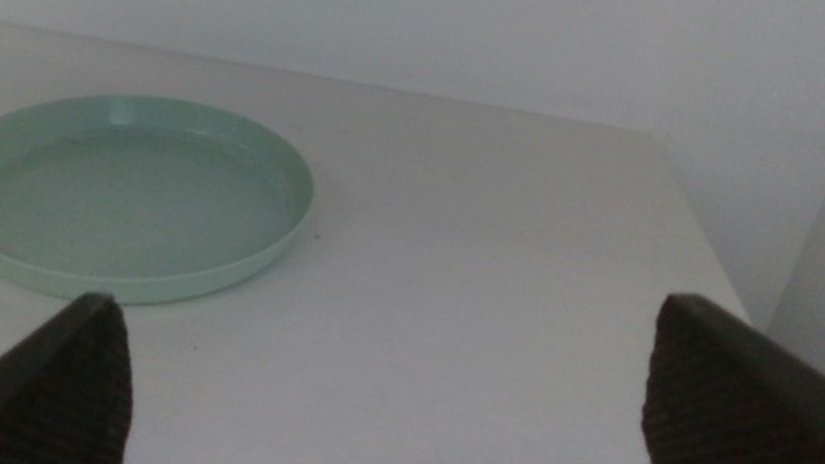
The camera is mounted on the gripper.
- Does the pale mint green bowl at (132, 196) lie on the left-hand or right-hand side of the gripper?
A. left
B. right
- A
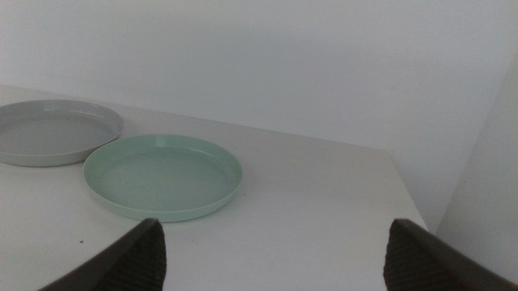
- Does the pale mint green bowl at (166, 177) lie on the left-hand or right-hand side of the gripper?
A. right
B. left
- B
